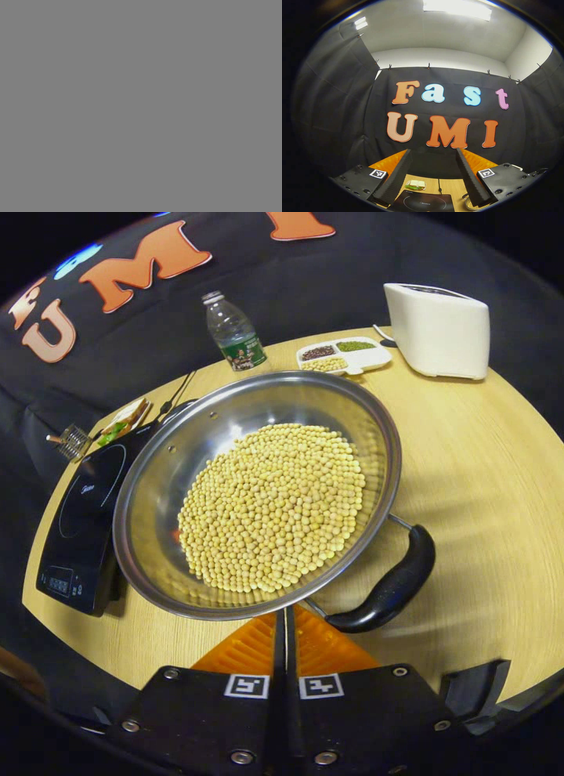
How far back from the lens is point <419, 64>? About 202.1 centimeters.
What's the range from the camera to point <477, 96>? About 79.1 centimeters.
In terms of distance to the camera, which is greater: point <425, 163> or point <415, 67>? Point <415, 67>.
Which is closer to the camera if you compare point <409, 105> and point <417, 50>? Point <409, 105>.
